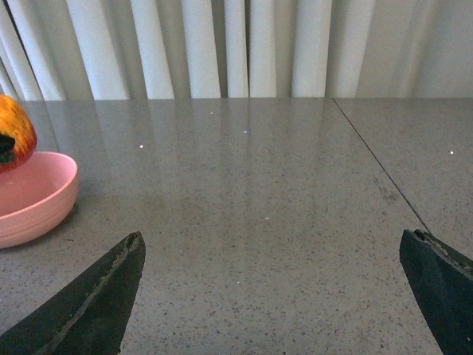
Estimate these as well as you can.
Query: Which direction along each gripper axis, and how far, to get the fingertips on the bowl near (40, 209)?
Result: Move the gripper 19.2 centimeters to the left, 11.0 centimeters down and 15.7 centimeters forward.
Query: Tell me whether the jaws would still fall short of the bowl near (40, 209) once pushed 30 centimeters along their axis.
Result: No.
